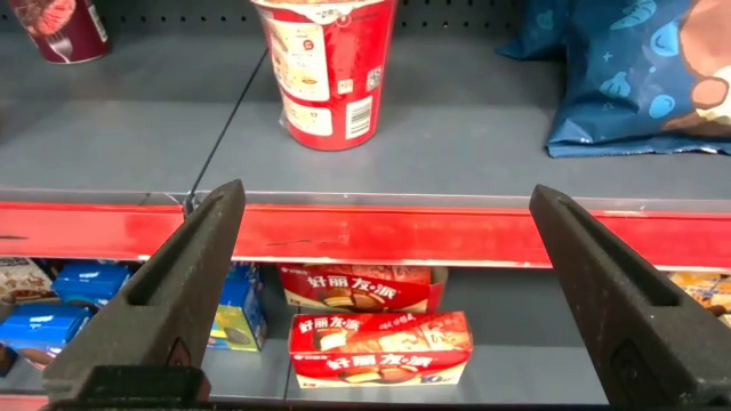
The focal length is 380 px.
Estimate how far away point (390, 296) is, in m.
0.546
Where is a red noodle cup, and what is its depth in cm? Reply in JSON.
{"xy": [328, 34], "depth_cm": 21.2}
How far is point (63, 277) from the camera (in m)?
0.505
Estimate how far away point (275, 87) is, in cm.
35.5
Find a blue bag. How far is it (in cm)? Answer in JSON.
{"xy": [645, 104], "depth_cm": 24.3}
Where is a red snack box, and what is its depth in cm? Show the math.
Pixel: (354, 349)
Opposite edges: (290, 351), (471, 348)
Apparent size = √((471 - 290)² + (351 - 348)²) = 181 px
Physical size ≈ 22.8 cm
Distance = focal length × physical size / apparent size = 380 × 22.8 / 181 = 47.9 cm
